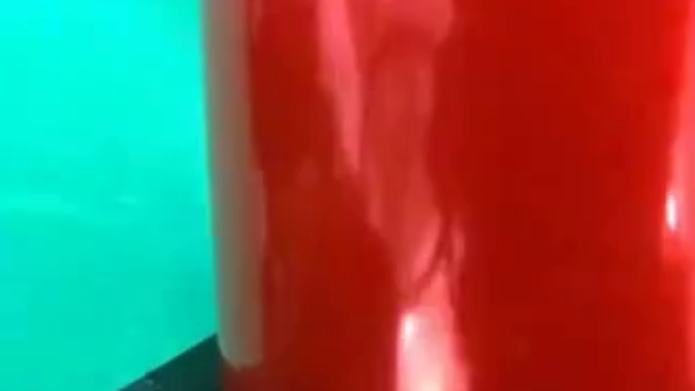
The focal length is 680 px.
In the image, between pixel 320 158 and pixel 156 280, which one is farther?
pixel 156 280

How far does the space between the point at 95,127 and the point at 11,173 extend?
0.077 ft

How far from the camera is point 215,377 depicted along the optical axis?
7.7cm

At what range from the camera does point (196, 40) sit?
0.571 ft

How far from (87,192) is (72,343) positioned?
3.6cm

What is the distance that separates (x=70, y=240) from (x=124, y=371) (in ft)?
0.111

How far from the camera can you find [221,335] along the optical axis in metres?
0.074

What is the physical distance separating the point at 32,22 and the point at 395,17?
155 mm

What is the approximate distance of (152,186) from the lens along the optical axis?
17.2 centimetres

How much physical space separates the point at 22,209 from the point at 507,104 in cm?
15.6

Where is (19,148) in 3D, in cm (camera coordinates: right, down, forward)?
(-7.8, -1.1, 18.0)

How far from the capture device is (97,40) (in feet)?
0.588

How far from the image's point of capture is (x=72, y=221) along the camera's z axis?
176mm

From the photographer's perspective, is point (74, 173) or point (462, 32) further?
point (74, 173)

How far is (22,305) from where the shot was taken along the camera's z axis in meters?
0.176

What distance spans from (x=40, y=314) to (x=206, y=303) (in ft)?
0.133

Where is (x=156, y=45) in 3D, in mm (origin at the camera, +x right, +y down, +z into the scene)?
(-45, -36, 176)

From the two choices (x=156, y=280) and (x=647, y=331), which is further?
(x=156, y=280)

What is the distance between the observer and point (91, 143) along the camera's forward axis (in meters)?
0.177

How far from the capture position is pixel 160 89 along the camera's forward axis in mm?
175

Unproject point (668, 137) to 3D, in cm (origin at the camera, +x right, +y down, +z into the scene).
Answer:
(2.4, -0.4, 4.9)
